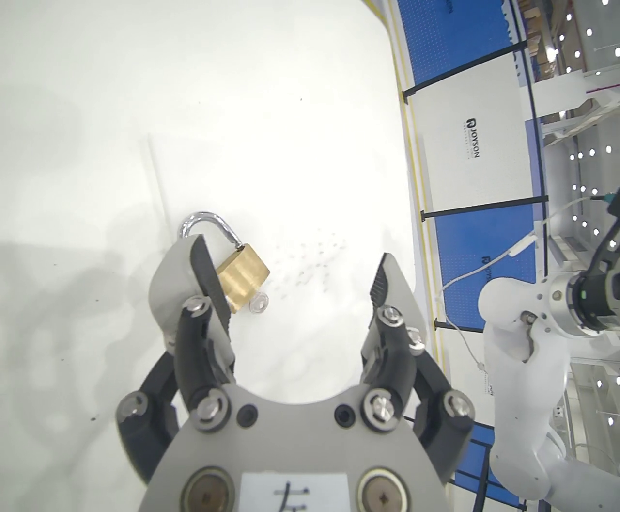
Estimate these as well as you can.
distance between the white counter at <290, 96> and pixel <81, 56> ... 7.0 in
the white counter at <290, 96> depth from viewpoint ... 9.4 in
front-most of pixel <81, 56>, pixel <233, 35> ... Pixel <81, 56>
the brass padlock at <241, 275> distance to camera ... 6.6 in
sensor-to-pixel <384, 77> distance ... 16.9 in
pixel <205, 274> camera distance ... 4.1 in
